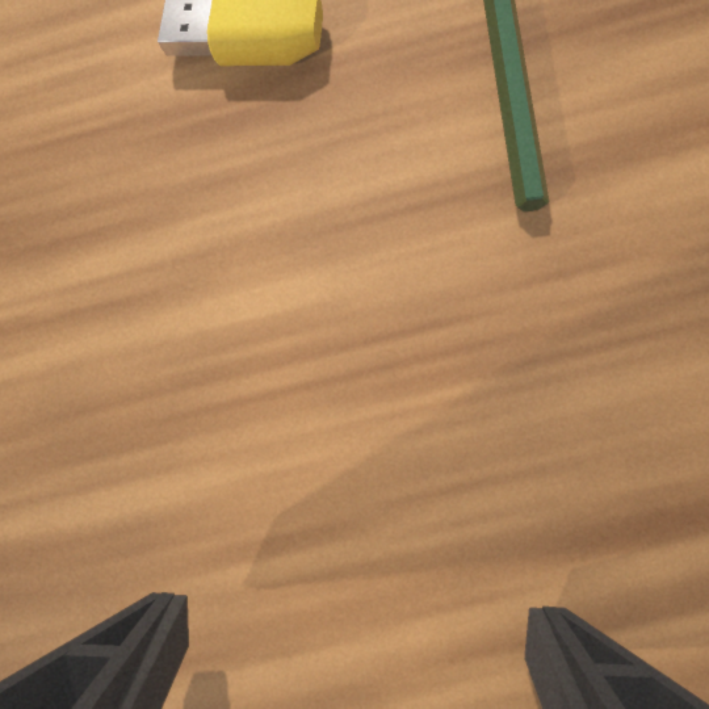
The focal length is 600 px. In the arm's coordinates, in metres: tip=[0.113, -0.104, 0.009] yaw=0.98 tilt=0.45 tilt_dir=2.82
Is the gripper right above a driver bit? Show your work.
Driver bit: at (516, 105)
Going straight down, the gripper lands at: (362, 617)
Offset right in the image ≈ 0.027 m
Offset up in the image ≈ 0.094 m
Image right, in the arm's axes = (cos(yaw), sin(yaw)) = (cos(0.98), sin(0.98)) = (0.557, 0.830)
Image up, in the arm's axes = (-sin(yaw), cos(yaw)) = (-0.830, 0.557)
Move = offset right × image right + offset up × image up = 0.027 × (0.557, 0.830) + 0.094 × (-0.830, 0.557) = (-0.063, 0.075) m
Target = tip + move = (0.113, -0.104) + (-0.063, 0.075) = (0.050, -0.029) m
Distance to move = √((-0.063)² + 0.075²) = 0.098 m
Lined up (within 0.02 m)? 0.098 ≥ 0.02, so no
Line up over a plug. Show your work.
Plug: at (242, 30)
Going straight down, the gripper lands at: (362, 617)
Offset right in the image ≈ -0.028 m
Offset up in the image ≈ 0.111 m
Image right, in the arm's axes = (cos(yaw), sin(yaw)) = (cos(0.98), sin(0.98)) = (0.557, 0.830)
Image up, in the arm's axes = (-sin(yaw), cos(yaw)) = (-0.830, 0.557)
Move = offset right × image right + offset up × image up = -0.028 × (0.557, 0.830) + 0.111 × (-0.830, 0.557) = (-0.108, 0.039) m
Target = tip + move = (0.113, -0.104) + (-0.108, 0.039) = (0.005, -0.065) m
Distance to move = √((-0.108)² + 0.039²) = 0.115 m
Already lined up (within 0.02 m)? 0.115 ≥ 0.02, so no
